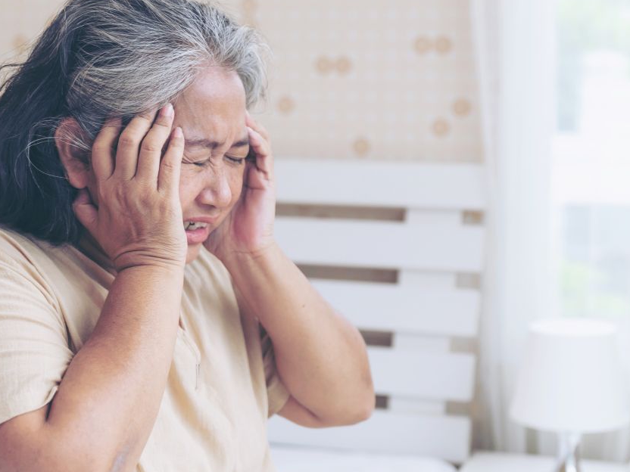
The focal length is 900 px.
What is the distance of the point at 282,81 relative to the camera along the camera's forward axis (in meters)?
2.50

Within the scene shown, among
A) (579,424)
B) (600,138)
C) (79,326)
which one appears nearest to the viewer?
(79,326)

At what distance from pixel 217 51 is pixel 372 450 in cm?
146

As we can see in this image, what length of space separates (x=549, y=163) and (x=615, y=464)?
777 millimetres

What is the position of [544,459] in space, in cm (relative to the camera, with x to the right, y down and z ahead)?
(59, 57, 228)

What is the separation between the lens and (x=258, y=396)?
129 centimetres

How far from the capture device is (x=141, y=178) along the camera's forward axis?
1.03 meters

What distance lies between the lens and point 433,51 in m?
2.38

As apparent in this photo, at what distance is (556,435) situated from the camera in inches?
92.3

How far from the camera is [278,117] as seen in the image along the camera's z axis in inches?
98.8

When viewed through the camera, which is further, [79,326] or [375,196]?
[375,196]

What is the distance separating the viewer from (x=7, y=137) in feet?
3.49

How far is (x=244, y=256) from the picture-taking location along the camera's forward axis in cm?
130

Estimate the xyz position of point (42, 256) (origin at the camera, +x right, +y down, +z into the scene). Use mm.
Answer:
(-311, 24, 1033)

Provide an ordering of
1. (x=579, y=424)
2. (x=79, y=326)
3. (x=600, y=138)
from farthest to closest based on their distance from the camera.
(x=600, y=138)
(x=579, y=424)
(x=79, y=326)

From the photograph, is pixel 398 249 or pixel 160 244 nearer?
pixel 160 244

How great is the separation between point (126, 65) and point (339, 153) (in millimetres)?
1462

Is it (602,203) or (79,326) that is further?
(602,203)

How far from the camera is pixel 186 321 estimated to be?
1.21 m

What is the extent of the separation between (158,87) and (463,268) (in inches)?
55.2

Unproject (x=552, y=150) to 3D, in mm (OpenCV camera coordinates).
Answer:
(607, -220, 2278)

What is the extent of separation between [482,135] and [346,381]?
1.17m

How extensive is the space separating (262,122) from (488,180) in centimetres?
66
